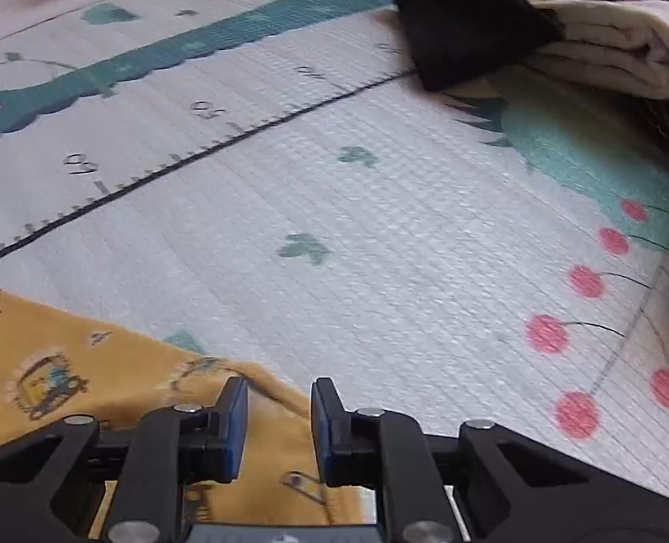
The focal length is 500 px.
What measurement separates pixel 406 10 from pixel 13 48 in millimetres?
428

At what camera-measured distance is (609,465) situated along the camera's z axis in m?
0.189

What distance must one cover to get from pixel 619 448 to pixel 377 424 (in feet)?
0.545

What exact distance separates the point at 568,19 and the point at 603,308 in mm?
289

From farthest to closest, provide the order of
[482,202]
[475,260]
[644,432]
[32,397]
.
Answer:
[482,202]
[475,260]
[644,432]
[32,397]

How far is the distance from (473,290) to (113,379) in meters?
0.176

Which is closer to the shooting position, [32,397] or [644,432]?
[32,397]

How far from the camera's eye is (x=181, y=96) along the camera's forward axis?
0.355 m

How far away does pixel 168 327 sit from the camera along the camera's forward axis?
8.55 inches

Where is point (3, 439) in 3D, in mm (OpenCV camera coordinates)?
(-133, 70, 164)

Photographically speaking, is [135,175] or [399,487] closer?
[399,487]

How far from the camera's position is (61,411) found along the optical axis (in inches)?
7.00

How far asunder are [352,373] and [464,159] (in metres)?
0.187

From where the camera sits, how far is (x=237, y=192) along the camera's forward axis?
0.284 meters

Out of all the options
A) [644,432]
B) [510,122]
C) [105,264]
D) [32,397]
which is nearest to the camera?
[32,397]

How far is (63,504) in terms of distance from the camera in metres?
0.061

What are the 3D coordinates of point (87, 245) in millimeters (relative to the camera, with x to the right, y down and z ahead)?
(-131, -14, 245)

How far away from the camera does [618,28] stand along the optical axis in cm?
35.5

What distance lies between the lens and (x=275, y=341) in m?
0.219

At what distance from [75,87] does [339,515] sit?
38.4 centimetres

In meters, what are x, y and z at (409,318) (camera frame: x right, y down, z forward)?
(0.035, 0.022, 0.235)

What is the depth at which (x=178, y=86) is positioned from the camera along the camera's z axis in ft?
1.204
